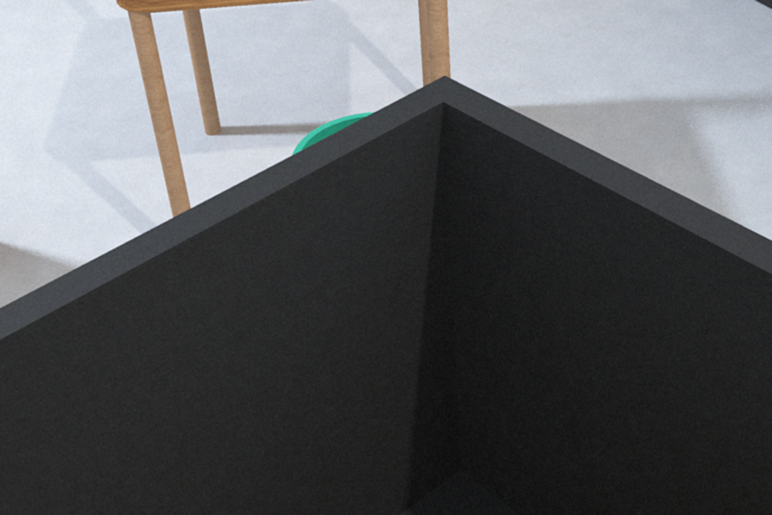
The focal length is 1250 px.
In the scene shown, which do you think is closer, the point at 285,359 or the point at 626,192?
the point at 626,192

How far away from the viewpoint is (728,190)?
6.313 feet

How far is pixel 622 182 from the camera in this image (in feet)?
1.128

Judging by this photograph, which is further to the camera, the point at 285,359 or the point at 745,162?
the point at 745,162

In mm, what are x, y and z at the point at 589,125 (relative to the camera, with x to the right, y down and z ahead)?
(340, -221, 2093)

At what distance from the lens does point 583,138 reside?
206.4 cm

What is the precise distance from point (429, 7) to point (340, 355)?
1.244 m

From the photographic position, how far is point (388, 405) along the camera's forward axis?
1.427ft

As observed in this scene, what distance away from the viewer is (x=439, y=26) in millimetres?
1609

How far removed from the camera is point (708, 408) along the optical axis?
0.352 metres

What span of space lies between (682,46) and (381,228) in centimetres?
199.5

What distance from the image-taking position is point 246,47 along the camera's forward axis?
238.6cm

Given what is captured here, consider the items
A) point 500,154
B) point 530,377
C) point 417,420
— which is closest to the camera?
point 500,154

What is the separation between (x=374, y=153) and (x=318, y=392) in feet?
0.275

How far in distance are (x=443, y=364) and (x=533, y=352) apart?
4.7cm

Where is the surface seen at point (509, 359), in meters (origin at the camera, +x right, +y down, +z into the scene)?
(0.042, 0.034, 0.422)

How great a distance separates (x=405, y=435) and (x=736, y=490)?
13.0 centimetres

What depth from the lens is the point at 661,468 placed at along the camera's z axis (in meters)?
0.384

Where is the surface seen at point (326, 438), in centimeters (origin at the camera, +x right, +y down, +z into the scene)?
(-2.0, 6.1, 42.0)

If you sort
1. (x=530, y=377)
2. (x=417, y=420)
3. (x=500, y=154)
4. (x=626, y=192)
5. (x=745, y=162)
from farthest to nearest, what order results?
1. (x=745, y=162)
2. (x=417, y=420)
3. (x=530, y=377)
4. (x=500, y=154)
5. (x=626, y=192)

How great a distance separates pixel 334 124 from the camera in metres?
0.520

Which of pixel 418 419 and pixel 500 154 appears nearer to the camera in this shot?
pixel 500 154

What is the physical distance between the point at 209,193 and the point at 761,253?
174.4 centimetres
